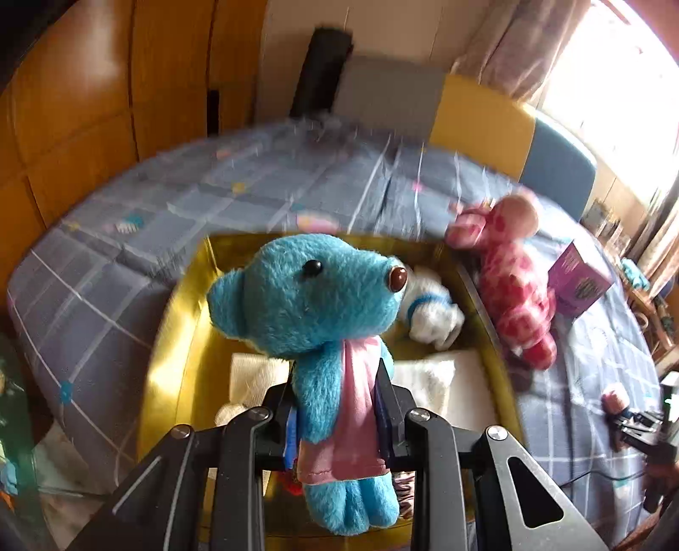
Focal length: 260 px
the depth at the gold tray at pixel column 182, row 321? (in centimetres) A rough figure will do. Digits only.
20
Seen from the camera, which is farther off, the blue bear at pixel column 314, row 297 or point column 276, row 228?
point column 276, row 228
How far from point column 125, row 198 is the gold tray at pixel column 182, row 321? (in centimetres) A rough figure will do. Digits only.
41
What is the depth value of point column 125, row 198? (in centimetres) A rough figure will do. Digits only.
38
